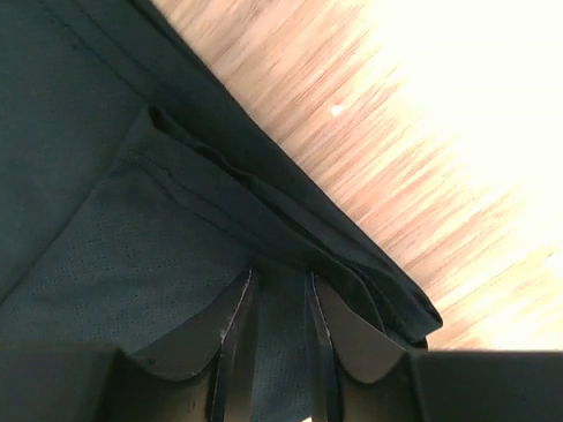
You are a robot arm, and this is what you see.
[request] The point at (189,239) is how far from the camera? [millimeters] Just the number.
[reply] 149
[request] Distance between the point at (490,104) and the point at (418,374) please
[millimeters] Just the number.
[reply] 112
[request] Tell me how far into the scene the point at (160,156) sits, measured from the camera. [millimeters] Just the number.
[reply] 139
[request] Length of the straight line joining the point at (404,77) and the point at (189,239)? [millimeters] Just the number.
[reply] 83
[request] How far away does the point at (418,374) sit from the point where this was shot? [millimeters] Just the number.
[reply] 35
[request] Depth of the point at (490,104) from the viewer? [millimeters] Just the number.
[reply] 127
